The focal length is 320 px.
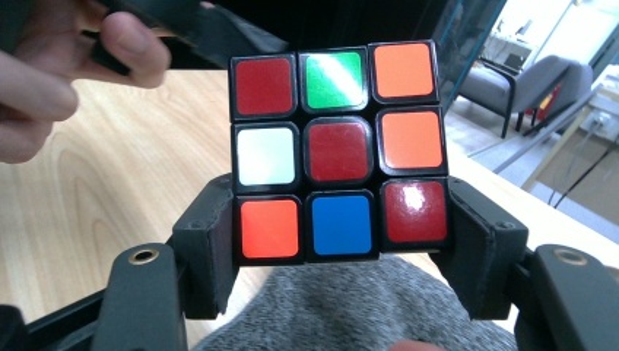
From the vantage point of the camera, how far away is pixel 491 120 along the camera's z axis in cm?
310.3

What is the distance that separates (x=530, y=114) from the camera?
3.06 metres

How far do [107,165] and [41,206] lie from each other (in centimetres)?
5.7

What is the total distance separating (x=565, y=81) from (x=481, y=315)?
11.694 ft

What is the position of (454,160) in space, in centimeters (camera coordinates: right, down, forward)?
(21.2, -2.2, 45.8)

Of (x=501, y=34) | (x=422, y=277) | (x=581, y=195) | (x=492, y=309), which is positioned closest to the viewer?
(x=492, y=309)

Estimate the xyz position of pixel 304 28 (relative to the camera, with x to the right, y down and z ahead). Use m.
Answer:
(-0.018, -0.620, 1.339)

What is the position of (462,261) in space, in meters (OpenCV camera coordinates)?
(0.038, 0.021, 0.078)

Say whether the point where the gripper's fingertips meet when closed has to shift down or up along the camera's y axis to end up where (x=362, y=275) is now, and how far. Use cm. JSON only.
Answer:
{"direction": "down", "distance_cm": 4.8}

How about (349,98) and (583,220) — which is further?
(583,220)

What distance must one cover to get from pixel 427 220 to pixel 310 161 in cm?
3.4

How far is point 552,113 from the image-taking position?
9.423ft

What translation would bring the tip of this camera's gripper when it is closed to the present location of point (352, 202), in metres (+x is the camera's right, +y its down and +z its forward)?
(0.003, 0.001, -0.029)

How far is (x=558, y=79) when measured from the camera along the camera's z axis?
2.70m

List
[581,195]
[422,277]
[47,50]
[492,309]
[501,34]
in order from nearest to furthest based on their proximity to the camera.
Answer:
[492,309] < [47,50] < [422,277] < [581,195] < [501,34]

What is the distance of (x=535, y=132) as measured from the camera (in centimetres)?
303.9

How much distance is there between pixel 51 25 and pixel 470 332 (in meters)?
0.26

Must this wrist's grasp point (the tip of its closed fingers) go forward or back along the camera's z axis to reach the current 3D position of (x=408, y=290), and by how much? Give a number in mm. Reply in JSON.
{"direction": "forward", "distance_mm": 64}

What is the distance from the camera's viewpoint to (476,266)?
7.1 cm

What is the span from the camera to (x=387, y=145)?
85mm

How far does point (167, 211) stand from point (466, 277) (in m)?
0.21

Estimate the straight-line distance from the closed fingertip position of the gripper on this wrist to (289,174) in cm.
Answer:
3.2

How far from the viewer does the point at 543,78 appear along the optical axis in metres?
2.68

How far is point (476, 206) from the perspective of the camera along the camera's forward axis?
0.250 ft

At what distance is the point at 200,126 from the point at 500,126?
3.34m

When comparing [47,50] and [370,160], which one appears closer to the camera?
[370,160]
